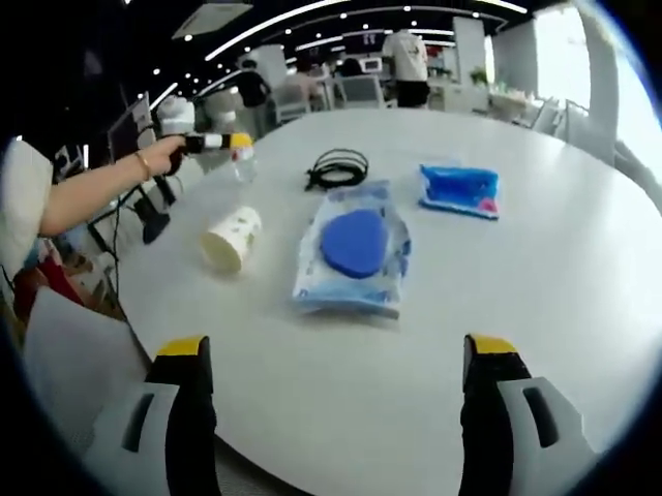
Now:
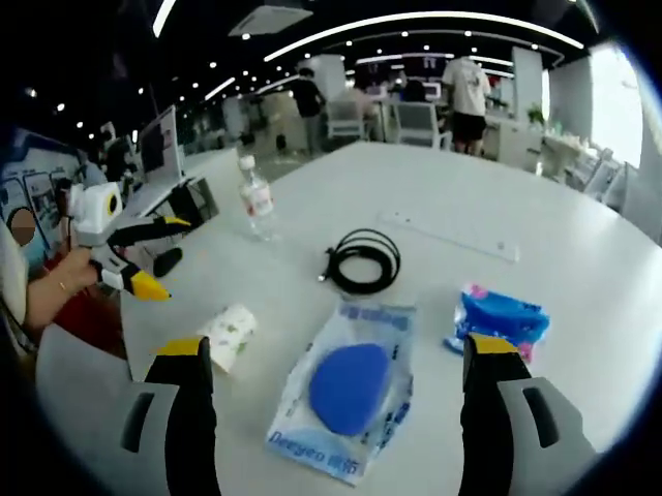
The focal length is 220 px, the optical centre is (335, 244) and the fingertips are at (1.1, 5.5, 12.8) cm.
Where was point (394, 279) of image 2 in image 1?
[365, 177]
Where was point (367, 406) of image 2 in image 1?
[376, 249]
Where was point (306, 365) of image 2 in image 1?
[313, 234]
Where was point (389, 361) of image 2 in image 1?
[380, 217]
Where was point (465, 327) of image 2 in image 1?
[432, 193]
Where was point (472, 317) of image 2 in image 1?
[435, 185]
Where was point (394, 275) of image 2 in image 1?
[365, 171]
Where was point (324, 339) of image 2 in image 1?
[322, 216]
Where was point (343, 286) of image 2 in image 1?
[327, 186]
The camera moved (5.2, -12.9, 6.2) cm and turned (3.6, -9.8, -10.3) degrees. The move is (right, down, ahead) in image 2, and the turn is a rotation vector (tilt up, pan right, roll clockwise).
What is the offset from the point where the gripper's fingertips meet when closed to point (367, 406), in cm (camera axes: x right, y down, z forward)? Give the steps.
Same point in image 1: (376, 249)
Lens distortion: too large to triangulate
Depth ≈ 17.2 cm
Right of the camera ≈ 3.2 cm
Down from the camera ≈ 16.0 cm
Offset = (right, down, depth) - fingertips = (3.2, 16.0, 17.2) - (1.1, 5.5, 12.8) = (2.1, 10.5, 4.4) cm
Would the fingertips close on that exact spot? no
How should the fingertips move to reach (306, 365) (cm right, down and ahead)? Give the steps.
Same point in image 1: (313, 234)
Lens distortion: too large to triangulate
Depth ≈ 21.6 cm
Right of the camera ≈ -3.1 cm
Down from the camera ≈ 13.4 cm
Offset = (right, down, depth) - fingertips = (-3.1, 13.4, 21.6) - (1.1, 5.5, 12.8) = (-4.2, 7.9, 8.8) cm
Would the fingertips close on that exact spot? no
